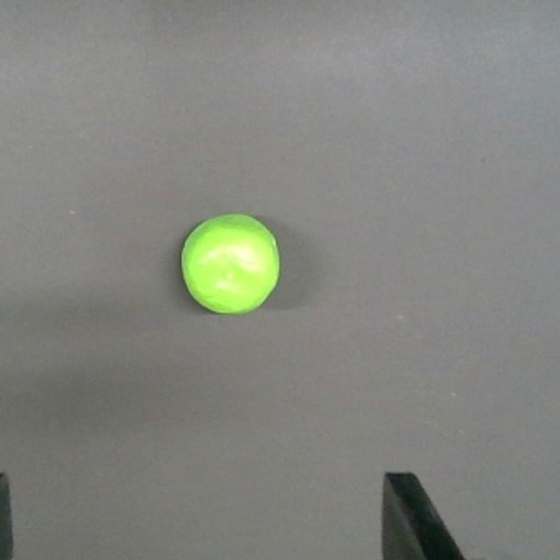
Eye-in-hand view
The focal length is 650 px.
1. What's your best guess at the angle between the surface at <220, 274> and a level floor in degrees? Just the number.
4
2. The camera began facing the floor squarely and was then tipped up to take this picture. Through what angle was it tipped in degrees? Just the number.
15
